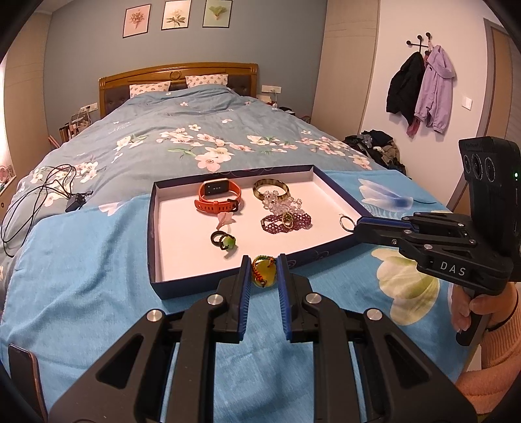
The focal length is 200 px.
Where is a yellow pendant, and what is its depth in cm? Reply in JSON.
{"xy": [264, 272], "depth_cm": 11.8}
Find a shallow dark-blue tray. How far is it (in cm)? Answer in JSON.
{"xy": [150, 228], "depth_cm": 20.9}
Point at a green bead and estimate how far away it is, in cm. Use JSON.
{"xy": [224, 240], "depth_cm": 23.1}
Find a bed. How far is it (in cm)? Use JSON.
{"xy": [137, 286], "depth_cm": 17.1}
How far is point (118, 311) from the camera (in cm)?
14.2
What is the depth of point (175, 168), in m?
0.478
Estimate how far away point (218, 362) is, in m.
0.129
